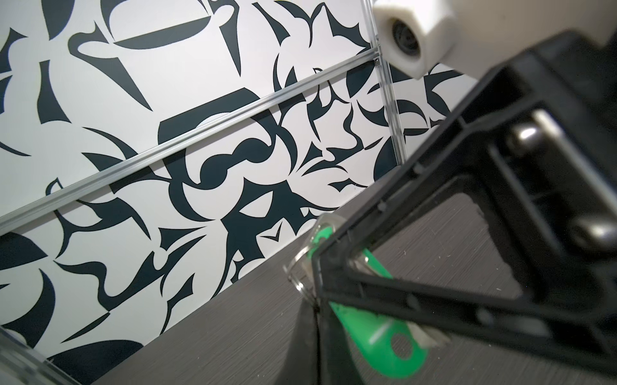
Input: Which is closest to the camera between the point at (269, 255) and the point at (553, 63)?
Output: The point at (553, 63)
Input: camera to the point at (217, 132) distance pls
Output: About 599 mm
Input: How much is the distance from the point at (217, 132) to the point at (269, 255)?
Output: About 403 mm
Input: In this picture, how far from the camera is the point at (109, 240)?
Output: About 533 mm
